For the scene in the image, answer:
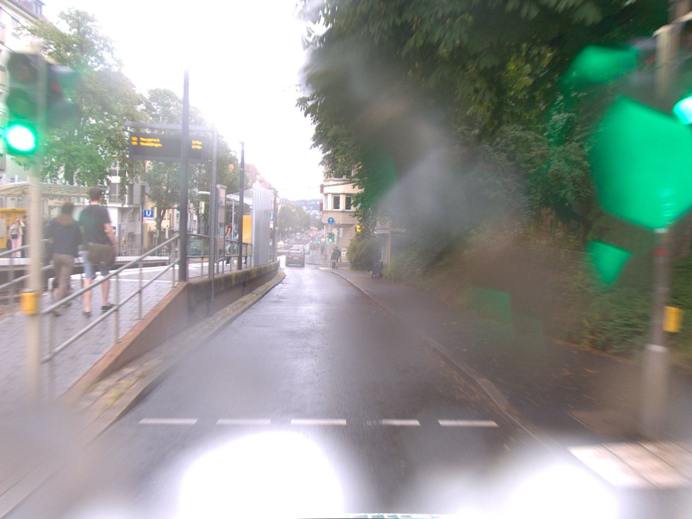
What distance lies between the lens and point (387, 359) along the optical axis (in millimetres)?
10222

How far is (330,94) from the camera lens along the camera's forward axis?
12.8 m

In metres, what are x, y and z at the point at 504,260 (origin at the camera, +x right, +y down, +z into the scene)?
(4.16, 0.02, 18.24)

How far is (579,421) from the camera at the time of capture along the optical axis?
21.0 feet

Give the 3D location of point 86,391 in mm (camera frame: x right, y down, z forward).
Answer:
(-2594, 1259, 7008)

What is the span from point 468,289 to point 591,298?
7.69 m

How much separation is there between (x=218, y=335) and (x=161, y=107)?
2619 inches

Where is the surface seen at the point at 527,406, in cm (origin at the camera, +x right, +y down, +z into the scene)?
(186, 144, 716)

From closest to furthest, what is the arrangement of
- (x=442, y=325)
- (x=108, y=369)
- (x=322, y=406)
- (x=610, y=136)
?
(x=322, y=406) → (x=108, y=369) → (x=442, y=325) → (x=610, y=136)

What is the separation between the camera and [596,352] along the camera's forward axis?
32.7 feet

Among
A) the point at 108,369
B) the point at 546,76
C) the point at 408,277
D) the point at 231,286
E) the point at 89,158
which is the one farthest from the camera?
the point at 89,158

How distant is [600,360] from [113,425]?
633 cm

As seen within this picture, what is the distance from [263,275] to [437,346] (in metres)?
21.8

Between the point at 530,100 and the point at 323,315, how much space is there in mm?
8331

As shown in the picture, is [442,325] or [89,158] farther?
[89,158]

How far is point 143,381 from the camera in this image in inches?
306

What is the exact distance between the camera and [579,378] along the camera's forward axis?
26.9ft

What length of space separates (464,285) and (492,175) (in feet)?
10.3

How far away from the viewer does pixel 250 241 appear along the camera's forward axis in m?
28.1

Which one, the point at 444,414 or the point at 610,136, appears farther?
the point at 610,136

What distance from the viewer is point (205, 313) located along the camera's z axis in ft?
48.2

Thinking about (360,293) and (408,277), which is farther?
(408,277)

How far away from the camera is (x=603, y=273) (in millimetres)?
13238
